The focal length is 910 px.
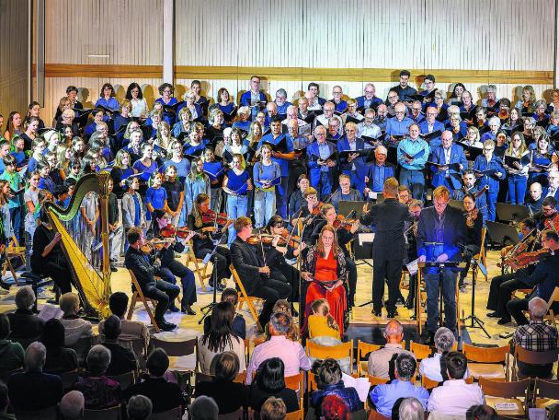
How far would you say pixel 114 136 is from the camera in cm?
1443

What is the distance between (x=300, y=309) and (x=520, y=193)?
5.79 metres

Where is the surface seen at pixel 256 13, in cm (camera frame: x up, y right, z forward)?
(388, -45, 1793)

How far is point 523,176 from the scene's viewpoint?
525 inches

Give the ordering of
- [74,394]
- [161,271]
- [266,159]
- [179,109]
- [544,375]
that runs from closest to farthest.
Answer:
[74,394]
[544,375]
[161,271]
[266,159]
[179,109]

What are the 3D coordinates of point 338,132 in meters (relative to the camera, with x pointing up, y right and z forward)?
(1.16, 0.89, 13.56)

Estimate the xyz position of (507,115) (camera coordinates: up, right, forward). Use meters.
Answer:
(1.56, 3.77, 14.95)

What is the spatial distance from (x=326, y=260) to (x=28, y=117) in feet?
23.2

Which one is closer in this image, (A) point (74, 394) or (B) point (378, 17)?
(A) point (74, 394)

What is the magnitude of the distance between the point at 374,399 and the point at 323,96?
12.6 meters

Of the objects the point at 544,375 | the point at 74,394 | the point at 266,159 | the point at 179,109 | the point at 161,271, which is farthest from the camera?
the point at 179,109

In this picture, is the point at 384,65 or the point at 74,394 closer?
the point at 74,394

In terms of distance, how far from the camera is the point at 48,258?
9340mm

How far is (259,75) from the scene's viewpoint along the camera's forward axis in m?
17.9

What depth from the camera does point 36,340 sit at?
691 centimetres

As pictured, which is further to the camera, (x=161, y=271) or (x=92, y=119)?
(x=92, y=119)

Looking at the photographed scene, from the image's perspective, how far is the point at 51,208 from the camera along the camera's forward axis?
8.94 meters

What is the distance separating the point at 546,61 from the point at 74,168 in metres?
10.2

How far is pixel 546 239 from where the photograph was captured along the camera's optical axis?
8698 millimetres

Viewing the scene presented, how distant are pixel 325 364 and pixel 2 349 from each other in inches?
89.8

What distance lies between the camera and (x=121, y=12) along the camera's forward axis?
58.7ft

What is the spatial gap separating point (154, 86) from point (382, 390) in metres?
12.9

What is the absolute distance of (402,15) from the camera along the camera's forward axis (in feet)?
58.7
